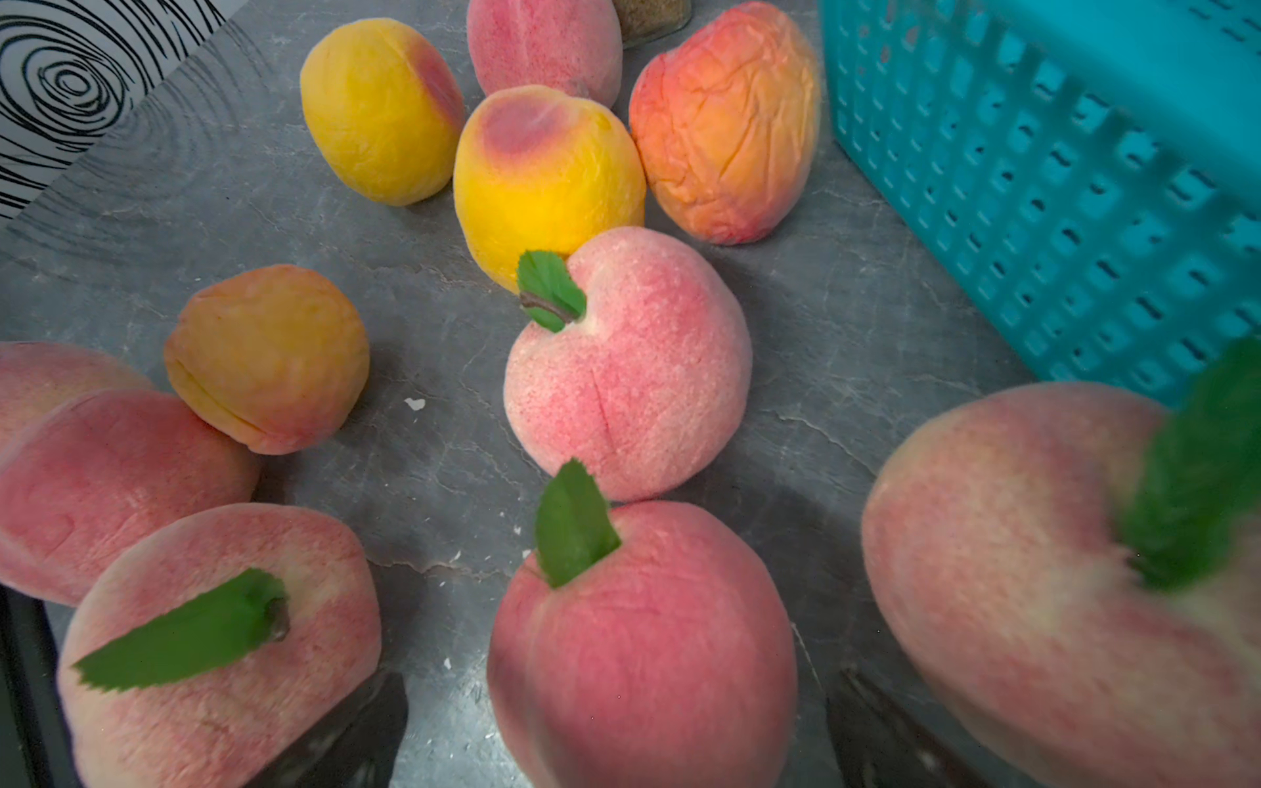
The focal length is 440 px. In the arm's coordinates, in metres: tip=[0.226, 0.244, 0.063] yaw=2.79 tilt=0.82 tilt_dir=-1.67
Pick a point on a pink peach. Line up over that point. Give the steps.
Pink peach: at (199, 731)
Where the gripper would land: (620, 643)
Error right in the image ~ -0.107 m
Error up in the image ~ -0.023 m
Image right, in the arm's axes = (cos(yaw), sin(yaw)) = (cos(2.79), sin(2.79)) = (-0.939, 0.344)
Image up, in the arm's axes = (-sin(yaw), cos(yaw)) = (-0.344, -0.939)
Move = error right * image right + error up * image up = -0.107 * (-0.939, 0.344) + (-0.023) * (-0.344, -0.939) = (0.108, -0.015) m
New position = tip + move = (0.226, 0.244) + (0.108, -0.015) = (0.334, 0.229) m
Length of the move = sqrt(0.108**2 + (-0.015)**2) = 0.109 m
Lined up to begin with (within 0.02 m)? 0.109 >= 0.02, so no
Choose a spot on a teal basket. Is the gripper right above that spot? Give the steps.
Teal basket: at (1053, 129)
Where the gripper would land: (620, 643)
Error right in the image ~ 0.098 m
Error up in the image ~ 0.099 m
Image right, in the arm's axes = (cos(yaw), sin(yaw)) = (cos(2.79), sin(2.79)) = (-0.939, 0.344)
Image up, in the arm's axes = (-sin(yaw), cos(yaw)) = (-0.344, -0.939)
Move = error right * image right + error up * image up = 0.098 * (-0.939, 0.344) + 0.099 * (-0.344, -0.939) = (-0.126, -0.059) m
New position = tip + move = (0.226, 0.244) + (-0.126, -0.059) = (0.100, 0.185) m
Length of the move = sqrt((-0.126)**2 + (-0.059)**2) = 0.139 m
Lined up (within 0.02 m)? 0.139 >= 0.02, so no
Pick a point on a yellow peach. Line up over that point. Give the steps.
Yellow peach: at (383, 100)
Where the gripper would land: (620, 643)
Error right in the image ~ -0.118 m
Error up in the image ~ 0.199 m
Image right, in the arm's axes = (cos(yaw), sin(yaw)) = (cos(2.79), sin(2.79)) = (-0.939, 0.344)
Image up, in the arm's axes = (-sin(yaw), cos(yaw)) = (-0.344, -0.939)
Move = error right * image right + error up * image up = -0.118 * (-0.939, 0.344) + 0.199 * (-0.344, -0.939) = (0.042, -0.227) m
New position = tip + move = (0.226, 0.244) + (0.042, -0.227) = (0.268, 0.017) m
Length of the move = sqrt(0.042**2 + (-0.227)**2) = 0.231 m
Lined up to begin with (within 0.02 m)? 0.231 >= 0.02, so no
